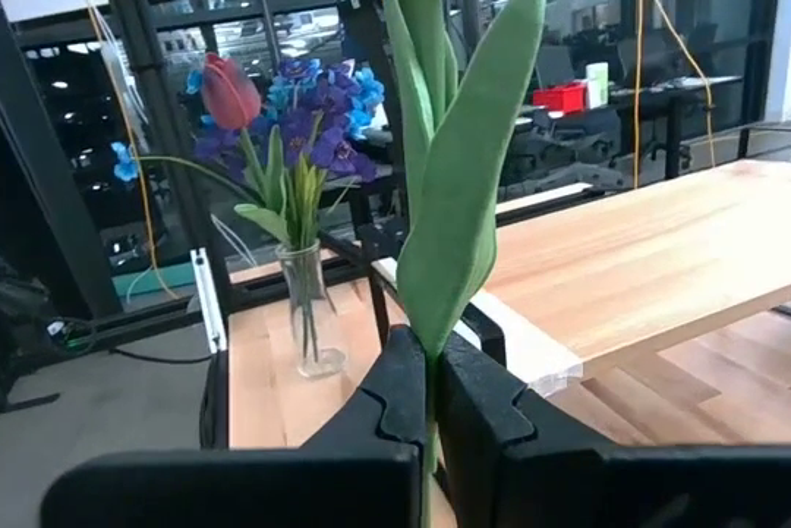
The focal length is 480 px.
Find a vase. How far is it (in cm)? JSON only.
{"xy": [314, 317], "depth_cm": 50.8}
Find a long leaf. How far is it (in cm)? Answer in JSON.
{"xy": [447, 257], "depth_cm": 9.4}
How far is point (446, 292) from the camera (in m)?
0.095
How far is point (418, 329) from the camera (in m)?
0.100
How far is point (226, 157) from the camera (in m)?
0.392
